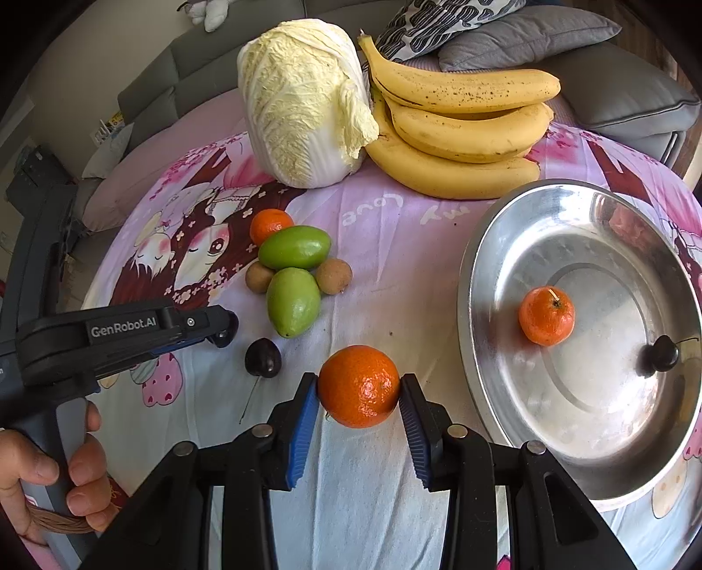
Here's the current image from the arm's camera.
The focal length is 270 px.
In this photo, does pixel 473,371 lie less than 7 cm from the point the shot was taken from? no
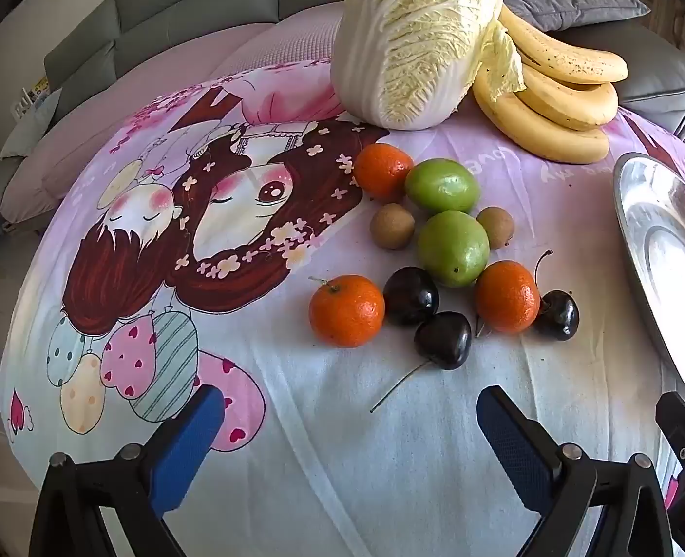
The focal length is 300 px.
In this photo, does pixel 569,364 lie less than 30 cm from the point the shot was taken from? yes
